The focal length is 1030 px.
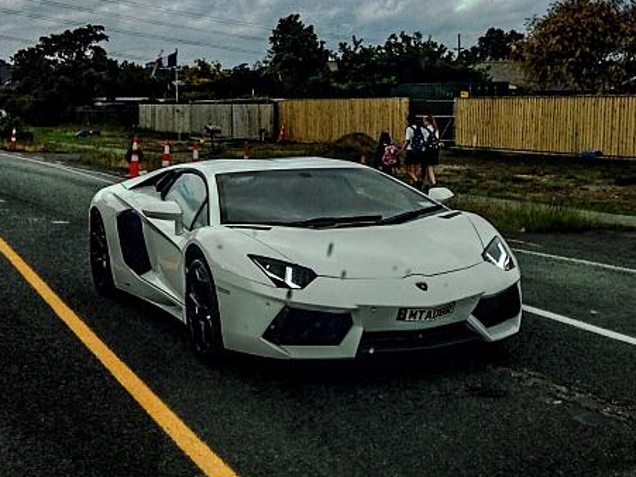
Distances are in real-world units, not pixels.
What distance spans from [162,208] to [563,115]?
87.4 ft

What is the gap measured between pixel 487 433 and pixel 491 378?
104cm

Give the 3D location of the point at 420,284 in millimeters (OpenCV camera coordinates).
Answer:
(576, 257, 5768)

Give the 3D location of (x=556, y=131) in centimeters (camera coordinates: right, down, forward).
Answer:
(747, -334, 3239)

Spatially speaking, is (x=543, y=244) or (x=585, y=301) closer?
(x=585, y=301)

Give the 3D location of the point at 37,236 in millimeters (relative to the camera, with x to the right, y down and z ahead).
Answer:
(-3477, -26, 12785)

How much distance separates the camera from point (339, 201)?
702 centimetres

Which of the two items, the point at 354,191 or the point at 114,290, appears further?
the point at 114,290

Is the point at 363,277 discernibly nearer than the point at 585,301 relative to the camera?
Yes

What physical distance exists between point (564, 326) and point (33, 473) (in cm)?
438

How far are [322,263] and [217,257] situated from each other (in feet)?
2.34

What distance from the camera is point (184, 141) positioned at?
47919 millimetres

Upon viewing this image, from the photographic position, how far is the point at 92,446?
498 centimetres

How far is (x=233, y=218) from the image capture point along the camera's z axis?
666 cm

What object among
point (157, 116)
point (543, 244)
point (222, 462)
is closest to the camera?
point (222, 462)

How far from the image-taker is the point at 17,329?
7.59 meters

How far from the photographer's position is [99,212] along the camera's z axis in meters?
8.80

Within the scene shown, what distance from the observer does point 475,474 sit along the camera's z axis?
14.9 feet

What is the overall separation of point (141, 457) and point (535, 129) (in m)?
29.9

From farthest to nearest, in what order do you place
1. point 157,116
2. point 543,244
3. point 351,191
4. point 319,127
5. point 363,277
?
point 157,116 > point 319,127 > point 543,244 > point 351,191 > point 363,277

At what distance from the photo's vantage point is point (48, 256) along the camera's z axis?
439 inches

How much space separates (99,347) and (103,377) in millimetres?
786

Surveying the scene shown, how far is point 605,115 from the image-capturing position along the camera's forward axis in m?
30.4
